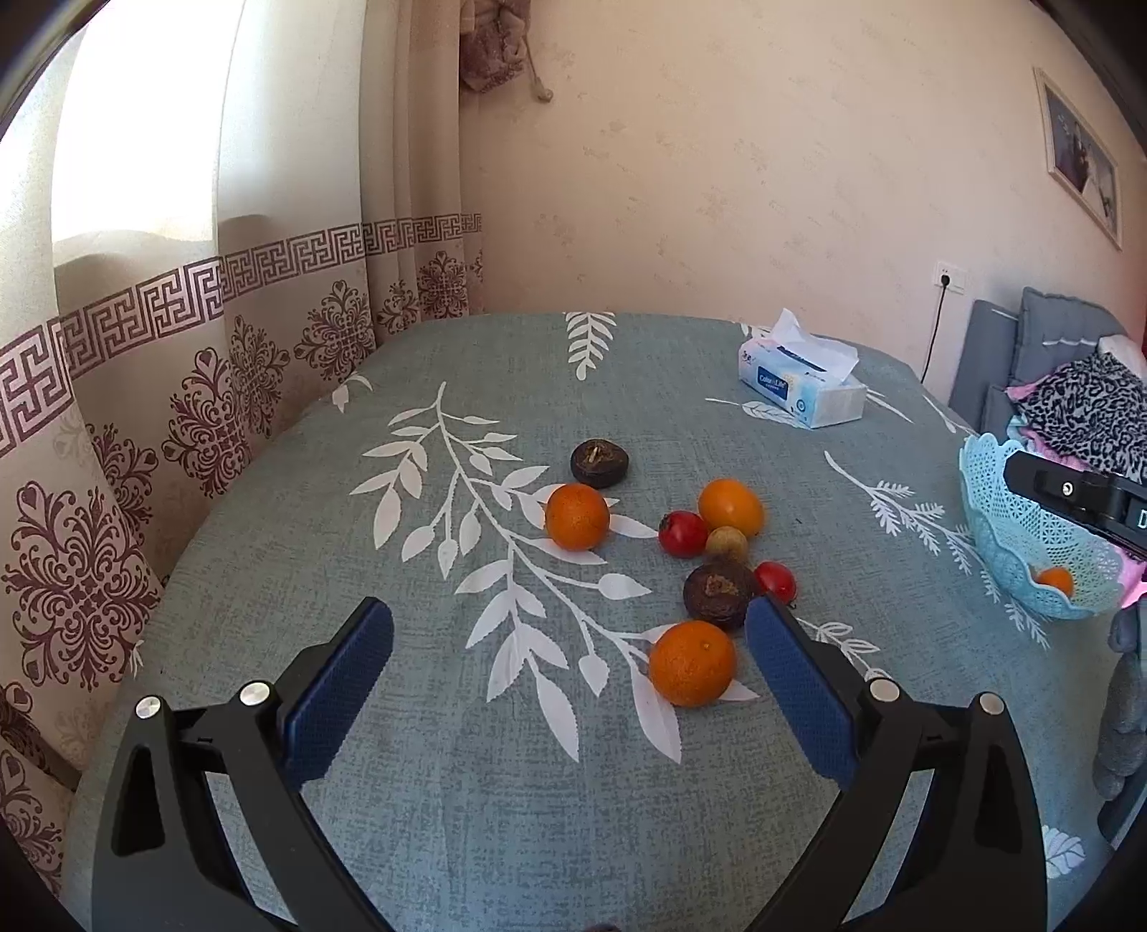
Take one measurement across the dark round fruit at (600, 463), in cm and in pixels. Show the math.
Physical size ≈ 3.9 cm
Edge pixels: (573, 452), (625, 474)
Size in the image = √((625 − 573)² + (474 − 452)²) = 56 px
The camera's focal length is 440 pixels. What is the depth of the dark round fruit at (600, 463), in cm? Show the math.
Depth = focal length × physical size / size in the image = 440 × 3.9 / 56 = 30.6 cm
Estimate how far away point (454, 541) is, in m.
0.259
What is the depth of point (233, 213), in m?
0.302
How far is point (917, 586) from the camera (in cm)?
22.1
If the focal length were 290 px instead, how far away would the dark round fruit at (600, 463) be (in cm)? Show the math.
Depth = focal length × physical size / size in the image = 290 × 3.9 / 56 = 20.2 cm
